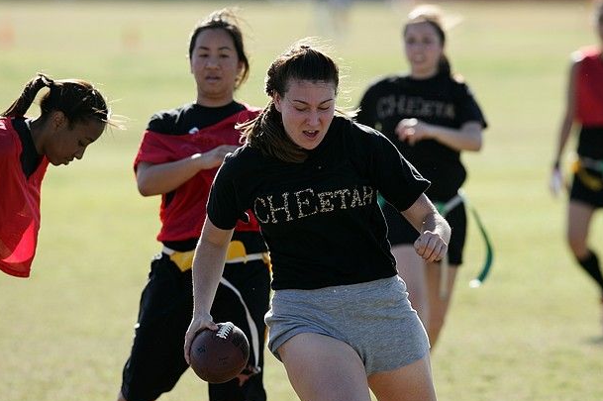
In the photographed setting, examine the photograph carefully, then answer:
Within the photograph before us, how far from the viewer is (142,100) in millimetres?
51950

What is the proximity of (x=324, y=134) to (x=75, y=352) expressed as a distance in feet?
27.2

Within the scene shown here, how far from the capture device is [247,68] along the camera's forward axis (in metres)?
11.6

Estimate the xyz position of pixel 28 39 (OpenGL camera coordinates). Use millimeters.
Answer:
(-7994, 4721, -72780)

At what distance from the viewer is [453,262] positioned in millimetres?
14341

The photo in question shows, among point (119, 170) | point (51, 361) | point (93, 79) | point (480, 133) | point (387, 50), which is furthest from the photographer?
point (387, 50)

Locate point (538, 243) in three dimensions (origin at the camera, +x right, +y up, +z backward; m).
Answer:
(2.58, -0.46, -27.07)

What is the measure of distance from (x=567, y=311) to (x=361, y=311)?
11790 millimetres

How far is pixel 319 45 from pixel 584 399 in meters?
5.61

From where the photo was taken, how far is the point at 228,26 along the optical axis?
11.5m

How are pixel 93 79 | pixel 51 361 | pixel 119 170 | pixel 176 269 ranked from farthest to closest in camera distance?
pixel 93 79 → pixel 119 170 → pixel 51 361 → pixel 176 269

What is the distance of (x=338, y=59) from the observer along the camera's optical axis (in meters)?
9.12

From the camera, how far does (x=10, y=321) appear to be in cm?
1905

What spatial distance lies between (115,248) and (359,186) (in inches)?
690

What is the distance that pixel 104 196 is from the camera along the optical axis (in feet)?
108

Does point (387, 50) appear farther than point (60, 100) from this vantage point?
Yes

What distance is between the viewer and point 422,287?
43.9 ft

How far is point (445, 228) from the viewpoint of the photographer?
894 cm

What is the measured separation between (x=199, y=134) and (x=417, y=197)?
2.23 meters

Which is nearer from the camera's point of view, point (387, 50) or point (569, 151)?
point (569, 151)

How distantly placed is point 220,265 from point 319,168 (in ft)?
1.84

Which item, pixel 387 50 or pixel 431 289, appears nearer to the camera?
pixel 431 289

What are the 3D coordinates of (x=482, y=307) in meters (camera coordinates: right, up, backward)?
(1.51, -0.89, -20.76)
